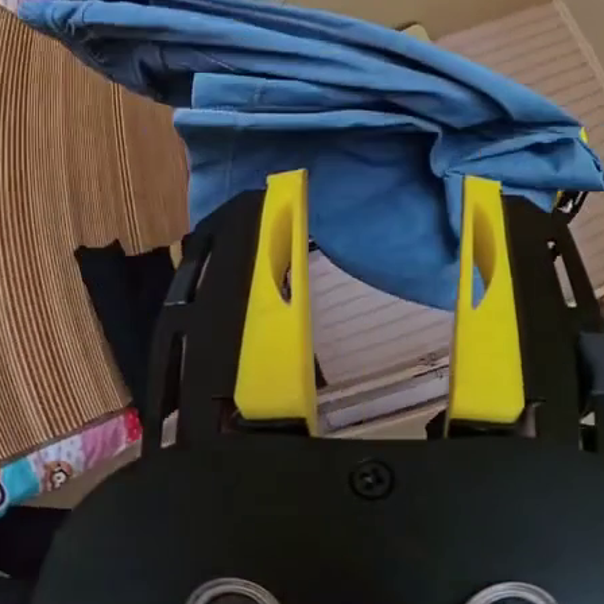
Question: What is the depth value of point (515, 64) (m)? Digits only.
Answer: 2.30

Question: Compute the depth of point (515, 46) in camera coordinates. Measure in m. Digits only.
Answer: 2.25

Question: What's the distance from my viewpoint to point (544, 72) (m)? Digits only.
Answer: 2.25

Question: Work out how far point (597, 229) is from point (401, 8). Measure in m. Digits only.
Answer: 2.42

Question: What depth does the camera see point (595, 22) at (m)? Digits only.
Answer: 1.76

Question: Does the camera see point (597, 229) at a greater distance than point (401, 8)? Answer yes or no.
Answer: Yes

